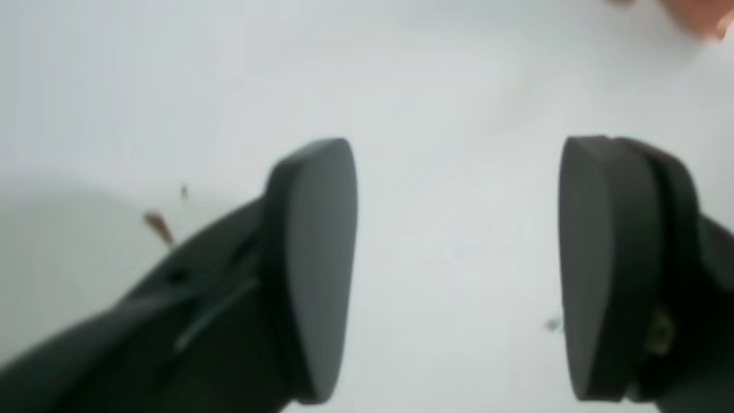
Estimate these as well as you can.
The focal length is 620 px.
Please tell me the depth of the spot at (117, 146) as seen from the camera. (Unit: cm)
Approx. 16.9 centimeters
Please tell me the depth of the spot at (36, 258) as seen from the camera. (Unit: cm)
Approx. 16.2 centimeters
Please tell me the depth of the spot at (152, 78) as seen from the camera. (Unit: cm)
Approx. 17.3 centimeters
